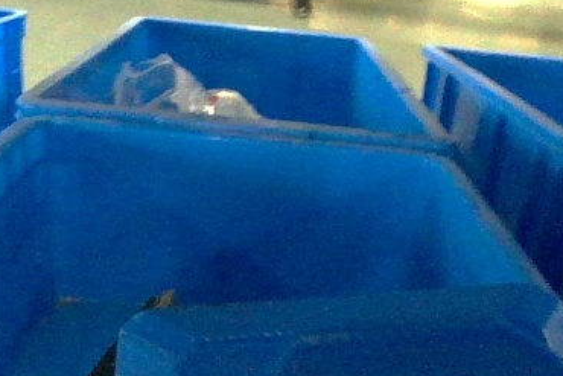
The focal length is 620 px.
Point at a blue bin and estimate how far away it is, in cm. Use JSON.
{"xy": [353, 84], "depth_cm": 88.4}
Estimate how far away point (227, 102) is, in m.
0.808
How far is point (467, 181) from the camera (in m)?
0.419
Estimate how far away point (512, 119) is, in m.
0.592
